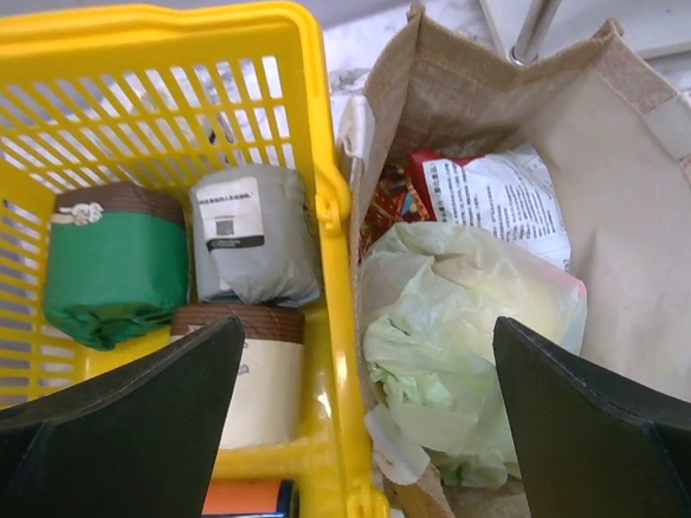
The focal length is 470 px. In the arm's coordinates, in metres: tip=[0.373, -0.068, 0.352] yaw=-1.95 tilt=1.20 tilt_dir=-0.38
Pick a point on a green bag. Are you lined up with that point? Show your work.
Green bag: pixel (116, 258)
Where the gripper would land, going straight down: (369, 365)
Error right in the image ~ -0.216 m
Error up in the image ~ 0.104 m
Image right, in the arm's axes = (cos(yaw), sin(yaw)) = (cos(-1.95), sin(-1.95)) = (-0.370, -0.929)
Image up, in the arm's axes = (-sin(yaw), cos(yaw)) = (0.929, -0.370)
Move = error right * image right + error up * image up = -0.216 * (-0.370, -0.929) + 0.104 * (0.929, -0.370) = (0.177, 0.162) m
Target = tip + move = (0.373, -0.068) + (0.177, 0.162) = (0.550, 0.094) m
Length of the move = sqrt(0.177**2 + 0.162**2) = 0.240 m
Lined up (within 0.02 m)? 0.240 >= 0.02, so no
